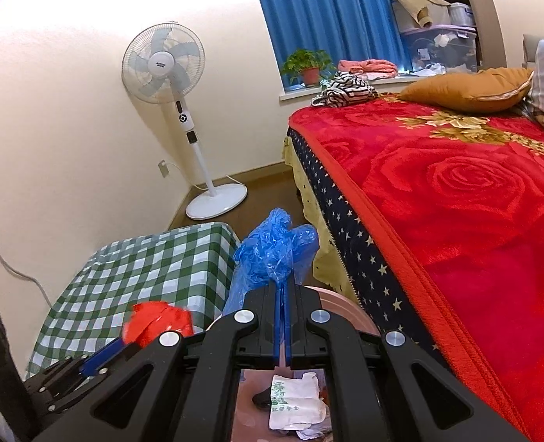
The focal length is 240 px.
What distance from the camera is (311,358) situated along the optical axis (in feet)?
0.222

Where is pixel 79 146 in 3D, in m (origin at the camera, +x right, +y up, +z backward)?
(-0.679, 0.251, -0.608)

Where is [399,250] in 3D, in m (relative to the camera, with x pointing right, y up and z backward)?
(0.112, -0.027, -0.190)

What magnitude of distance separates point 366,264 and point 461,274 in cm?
10.8

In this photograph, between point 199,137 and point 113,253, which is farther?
point 199,137

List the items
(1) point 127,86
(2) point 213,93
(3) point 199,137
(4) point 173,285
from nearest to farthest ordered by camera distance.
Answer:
1. (4) point 173,285
2. (1) point 127,86
3. (2) point 213,93
4. (3) point 199,137

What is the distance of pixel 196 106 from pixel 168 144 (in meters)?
0.292

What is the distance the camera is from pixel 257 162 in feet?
5.057

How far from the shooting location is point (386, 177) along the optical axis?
0.277m

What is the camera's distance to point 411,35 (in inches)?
53.65

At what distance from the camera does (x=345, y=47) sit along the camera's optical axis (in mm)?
1617

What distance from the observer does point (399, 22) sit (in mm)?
1358

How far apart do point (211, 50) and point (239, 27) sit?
0.217m

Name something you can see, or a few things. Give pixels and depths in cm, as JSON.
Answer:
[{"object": "red bag", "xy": [156, 321], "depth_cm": 19.1}, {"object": "red rose blanket", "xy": [476, 209], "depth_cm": 16.9}, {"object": "crumpled blue plastic bag", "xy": [271, 256], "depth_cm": 12.9}]

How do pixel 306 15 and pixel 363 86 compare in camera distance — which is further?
pixel 306 15

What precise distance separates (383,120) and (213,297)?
0.522 m

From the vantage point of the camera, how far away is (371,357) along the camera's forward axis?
65mm

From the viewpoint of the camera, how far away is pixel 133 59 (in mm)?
832
